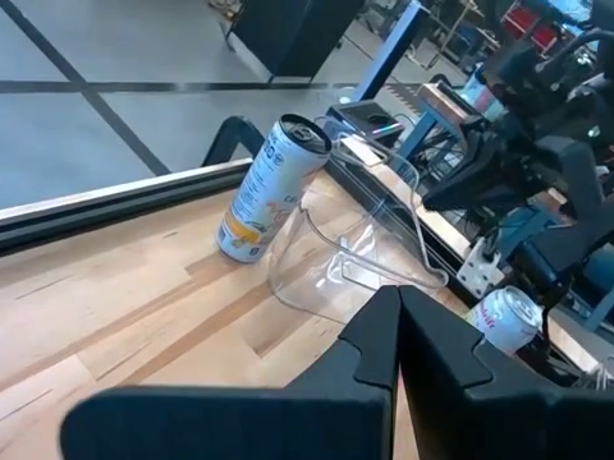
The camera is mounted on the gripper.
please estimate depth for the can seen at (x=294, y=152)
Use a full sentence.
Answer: Measured from the camera, the can seen at (x=294, y=152) is 35.8 cm away.
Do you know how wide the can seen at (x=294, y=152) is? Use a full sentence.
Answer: From the image, the width of the can seen at (x=294, y=152) is estimated at 5.3 cm.
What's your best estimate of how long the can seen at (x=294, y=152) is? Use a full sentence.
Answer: Measured end to end, the can seen at (x=294, y=152) is approximately 15.8 cm.
